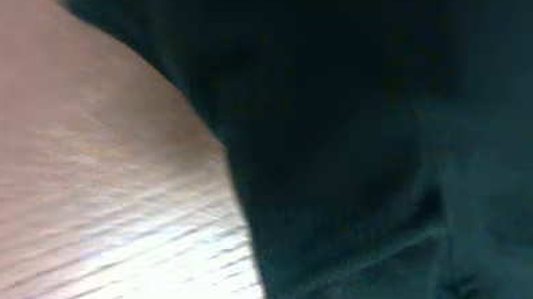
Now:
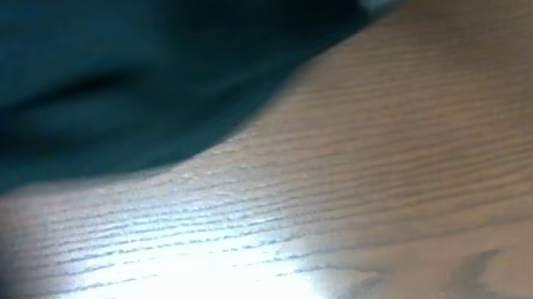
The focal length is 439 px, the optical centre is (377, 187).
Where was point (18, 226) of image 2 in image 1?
out of view
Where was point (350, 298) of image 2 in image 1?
out of view
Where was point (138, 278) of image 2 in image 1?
out of view
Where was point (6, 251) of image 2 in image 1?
out of view
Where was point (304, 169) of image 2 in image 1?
out of view
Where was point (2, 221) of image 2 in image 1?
out of view
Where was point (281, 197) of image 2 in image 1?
out of view
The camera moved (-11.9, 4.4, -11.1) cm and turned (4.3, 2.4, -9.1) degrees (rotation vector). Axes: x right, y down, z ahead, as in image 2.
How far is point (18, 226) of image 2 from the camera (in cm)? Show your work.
Match in image 1: out of view, so can't triangulate
Depth by eye ≈ 20.9 cm
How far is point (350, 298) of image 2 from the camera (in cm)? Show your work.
Match in image 1: out of view, so can't triangulate
Depth by eye ≈ 26.0 cm
